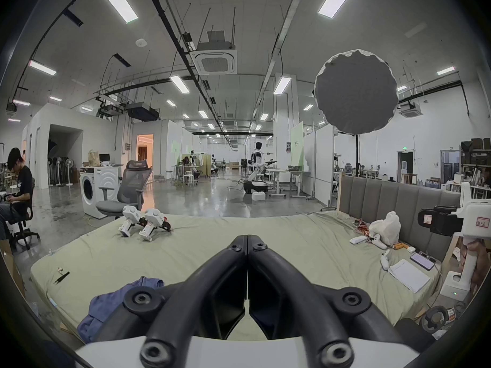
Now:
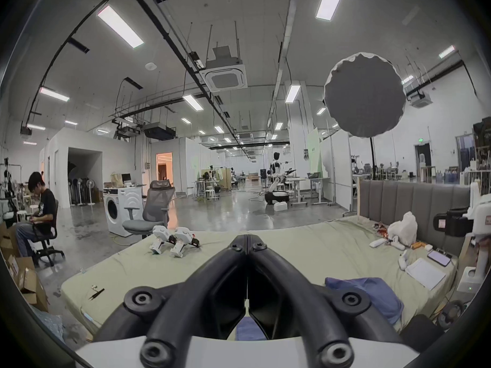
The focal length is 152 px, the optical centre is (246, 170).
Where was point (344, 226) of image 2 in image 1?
[323, 220]
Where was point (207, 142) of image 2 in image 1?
[190, 126]
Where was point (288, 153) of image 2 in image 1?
[270, 145]
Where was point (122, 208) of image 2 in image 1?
[97, 188]
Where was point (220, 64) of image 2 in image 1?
[212, 47]
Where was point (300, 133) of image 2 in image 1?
[285, 126]
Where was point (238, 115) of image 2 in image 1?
[224, 102]
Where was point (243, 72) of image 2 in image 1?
[234, 58]
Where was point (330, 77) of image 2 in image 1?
[323, 68]
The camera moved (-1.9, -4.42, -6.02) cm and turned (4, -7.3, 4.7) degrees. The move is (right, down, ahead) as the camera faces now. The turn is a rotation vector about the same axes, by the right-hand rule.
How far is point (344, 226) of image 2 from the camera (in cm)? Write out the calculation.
In image 1: (323, 220)
Lens distortion: too large to triangulate
Depth by eye ≈ 104.0 cm
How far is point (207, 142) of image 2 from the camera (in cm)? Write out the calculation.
In image 1: (190, 126)
Lens distortion: small
Corrected for the turn = (190, 126) rotated by (-4, 7.3, -4.7) degrees = (209, 142)
Parallax in x = 209 - 207 = 2 px, too small to triangulate
Depth by eye ≈ 808.5 cm
